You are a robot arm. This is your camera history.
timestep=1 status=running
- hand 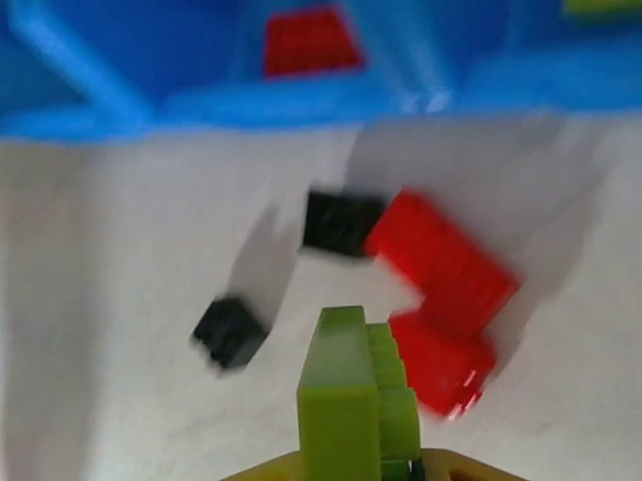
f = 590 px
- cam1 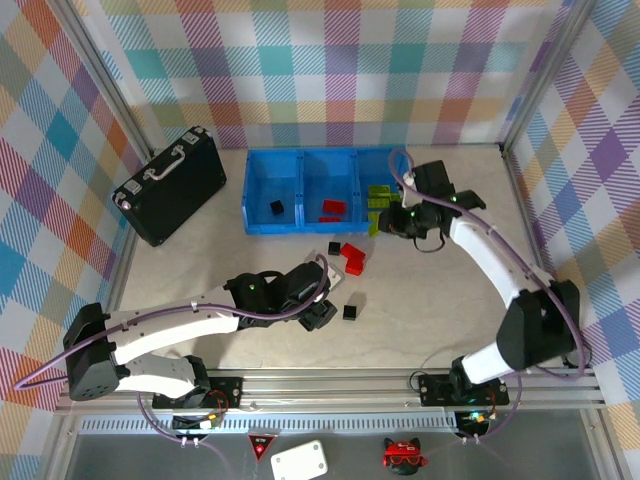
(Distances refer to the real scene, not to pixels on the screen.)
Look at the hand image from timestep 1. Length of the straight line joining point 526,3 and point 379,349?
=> 0.187 metres.
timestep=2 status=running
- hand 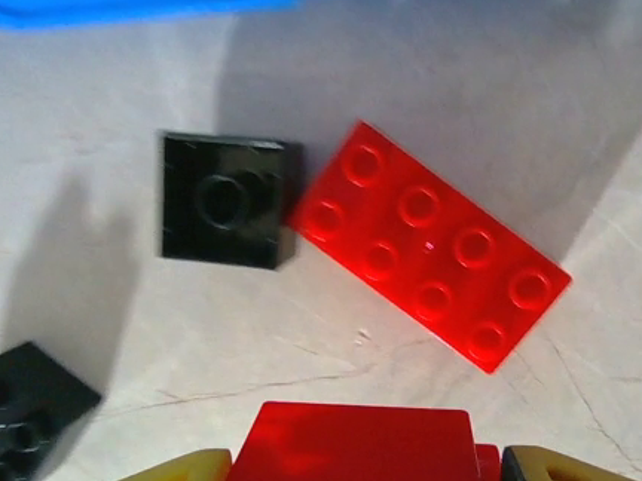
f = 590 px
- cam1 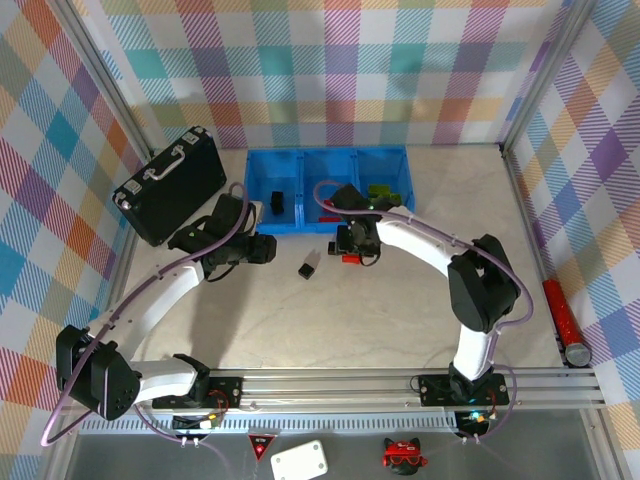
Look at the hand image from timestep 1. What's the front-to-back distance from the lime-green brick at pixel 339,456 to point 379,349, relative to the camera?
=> 0.040 metres.
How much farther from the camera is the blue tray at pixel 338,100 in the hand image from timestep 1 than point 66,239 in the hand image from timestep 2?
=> 0.046 metres.
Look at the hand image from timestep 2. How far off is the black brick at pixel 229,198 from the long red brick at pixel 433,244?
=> 0.051 metres.
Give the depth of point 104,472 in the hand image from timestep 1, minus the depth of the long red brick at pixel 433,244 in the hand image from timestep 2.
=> 0.285 metres.
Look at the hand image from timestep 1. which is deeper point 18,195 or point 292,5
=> Point 18,195.
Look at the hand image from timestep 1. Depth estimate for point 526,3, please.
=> 0.236 metres.
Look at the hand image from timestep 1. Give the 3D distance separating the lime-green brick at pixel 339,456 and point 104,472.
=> 0.412 metres.
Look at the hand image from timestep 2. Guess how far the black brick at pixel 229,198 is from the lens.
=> 0.146 metres.
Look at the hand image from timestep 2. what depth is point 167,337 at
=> 0.180 metres.
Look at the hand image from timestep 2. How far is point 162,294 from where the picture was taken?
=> 0.178 metres.
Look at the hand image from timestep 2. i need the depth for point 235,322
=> 0.174 metres.
